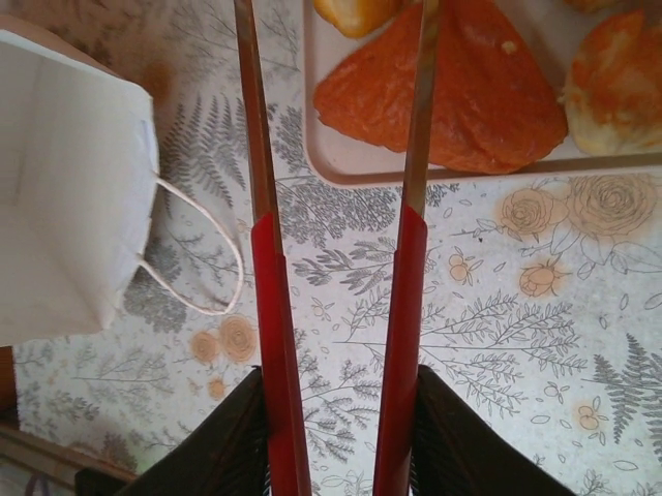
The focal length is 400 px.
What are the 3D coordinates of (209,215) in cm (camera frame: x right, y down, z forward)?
(-10.2, -3.0, 33.5)

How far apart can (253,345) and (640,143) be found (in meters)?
0.282

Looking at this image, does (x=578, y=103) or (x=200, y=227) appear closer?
(x=578, y=103)

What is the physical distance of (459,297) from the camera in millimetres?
251

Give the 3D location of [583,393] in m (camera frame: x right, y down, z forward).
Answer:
(0.141, 0.079, 0.223)

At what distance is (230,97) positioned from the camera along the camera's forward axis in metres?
0.321

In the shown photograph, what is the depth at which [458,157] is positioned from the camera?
214 mm

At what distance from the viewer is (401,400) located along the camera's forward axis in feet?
0.261

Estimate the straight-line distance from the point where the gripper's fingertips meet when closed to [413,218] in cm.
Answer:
4.3

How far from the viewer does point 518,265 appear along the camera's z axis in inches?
9.21

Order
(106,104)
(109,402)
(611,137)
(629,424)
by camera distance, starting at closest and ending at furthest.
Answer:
(611,137) → (629,424) → (106,104) → (109,402)

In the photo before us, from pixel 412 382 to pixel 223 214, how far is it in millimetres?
280

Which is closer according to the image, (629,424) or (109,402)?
(629,424)

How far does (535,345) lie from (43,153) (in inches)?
20.41

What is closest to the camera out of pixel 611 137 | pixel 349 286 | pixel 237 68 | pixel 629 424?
pixel 611 137

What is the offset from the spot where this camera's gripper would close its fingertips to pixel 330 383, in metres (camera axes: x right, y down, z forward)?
(-0.004, 0.066, 0.203)

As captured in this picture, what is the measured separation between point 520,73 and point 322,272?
174 mm

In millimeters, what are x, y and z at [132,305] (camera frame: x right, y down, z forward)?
(-198, 53, 397)

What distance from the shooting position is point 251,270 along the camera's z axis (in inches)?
12.80

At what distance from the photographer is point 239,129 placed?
320 millimetres

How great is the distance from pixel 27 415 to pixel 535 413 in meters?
0.591

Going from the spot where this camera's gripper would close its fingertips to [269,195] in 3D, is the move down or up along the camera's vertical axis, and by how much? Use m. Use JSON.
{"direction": "up", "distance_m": 0.045}

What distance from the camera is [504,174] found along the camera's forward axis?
22.0 centimetres

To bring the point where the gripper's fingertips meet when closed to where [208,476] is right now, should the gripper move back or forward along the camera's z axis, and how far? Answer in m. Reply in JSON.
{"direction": "back", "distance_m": 0.043}

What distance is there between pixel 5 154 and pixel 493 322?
1.878 ft

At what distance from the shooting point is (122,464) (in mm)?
425

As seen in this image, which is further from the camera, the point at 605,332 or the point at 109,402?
the point at 109,402
